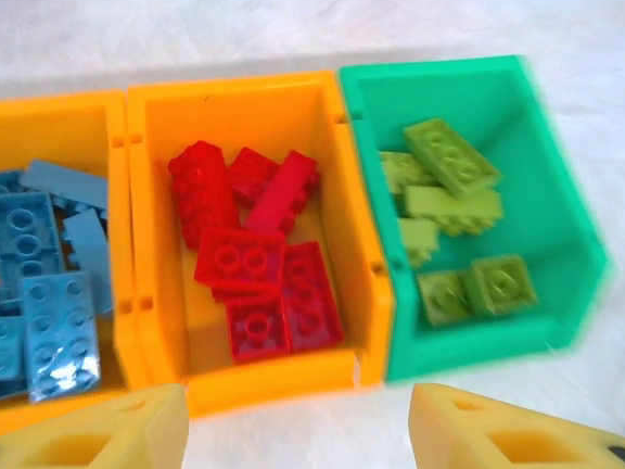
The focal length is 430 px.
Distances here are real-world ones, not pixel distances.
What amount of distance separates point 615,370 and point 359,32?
0.322 meters

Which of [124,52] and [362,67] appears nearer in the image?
[362,67]

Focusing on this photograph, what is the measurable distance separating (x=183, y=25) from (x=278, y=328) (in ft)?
0.877

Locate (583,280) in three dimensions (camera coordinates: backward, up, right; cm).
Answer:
(-23.7, -2.5, 14.8)

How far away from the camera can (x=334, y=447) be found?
25.3 centimetres

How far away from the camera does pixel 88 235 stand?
0.800ft

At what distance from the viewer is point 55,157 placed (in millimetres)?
259

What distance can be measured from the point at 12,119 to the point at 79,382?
14.6 cm

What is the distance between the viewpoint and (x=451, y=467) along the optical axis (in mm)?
71

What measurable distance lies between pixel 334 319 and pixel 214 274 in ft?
0.250

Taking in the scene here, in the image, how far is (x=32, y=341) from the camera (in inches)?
8.07

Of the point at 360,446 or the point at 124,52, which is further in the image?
the point at 124,52

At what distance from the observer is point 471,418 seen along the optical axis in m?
0.073

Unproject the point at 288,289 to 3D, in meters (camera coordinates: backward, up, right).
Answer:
(-0.258, -0.033, -0.015)

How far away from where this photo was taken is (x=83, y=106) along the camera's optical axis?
226mm

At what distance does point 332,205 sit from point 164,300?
111 mm

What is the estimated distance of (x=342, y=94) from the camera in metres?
0.248

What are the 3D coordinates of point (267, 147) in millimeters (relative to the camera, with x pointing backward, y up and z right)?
(-290, 59, -31)

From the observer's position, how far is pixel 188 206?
0.858 feet

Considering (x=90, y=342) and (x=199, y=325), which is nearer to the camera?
(x=90, y=342)

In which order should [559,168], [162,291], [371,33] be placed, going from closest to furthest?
[162,291]
[559,168]
[371,33]

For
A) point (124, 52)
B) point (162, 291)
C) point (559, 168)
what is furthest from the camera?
point (124, 52)

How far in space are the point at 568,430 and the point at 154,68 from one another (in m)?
0.350
